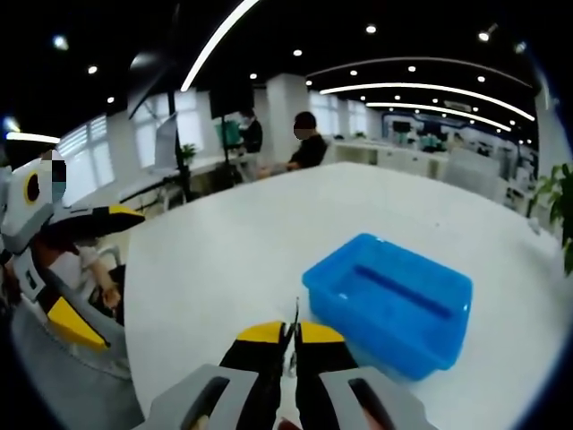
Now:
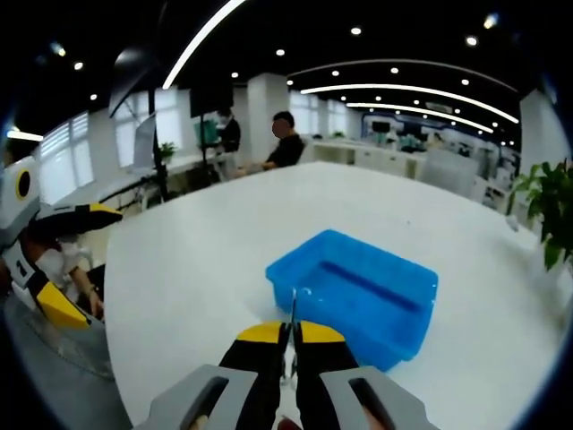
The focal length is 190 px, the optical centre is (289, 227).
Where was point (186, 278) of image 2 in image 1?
[213, 282]
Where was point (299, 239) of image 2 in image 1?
[330, 242]
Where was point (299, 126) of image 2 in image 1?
[321, 127]
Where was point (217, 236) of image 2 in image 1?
[244, 239]
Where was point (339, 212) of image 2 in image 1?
[369, 214]
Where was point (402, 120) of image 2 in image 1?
[422, 119]
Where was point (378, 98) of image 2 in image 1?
[397, 97]
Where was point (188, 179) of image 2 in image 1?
[210, 180]
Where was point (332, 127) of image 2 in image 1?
[353, 127]
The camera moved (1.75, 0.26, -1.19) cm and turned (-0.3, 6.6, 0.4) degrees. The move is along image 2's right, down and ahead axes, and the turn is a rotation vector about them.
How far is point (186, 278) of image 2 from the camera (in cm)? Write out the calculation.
Same point in image 1: (213, 282)
Lens distortion: too large to triangulate
Depth by eye ≈ 26.2 cm
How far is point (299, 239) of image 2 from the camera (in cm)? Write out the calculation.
Same point in image 1: (330, 242)
Lens distortion: small
With the camera's turn undone = (330, 242) rotated by (0.3, -6.6, -0.4) degrees = (308, 241)
Parallax in x = 308 - 299 = 9 px, too small to triangulate
Depth by eye ≈ 35.7 cm
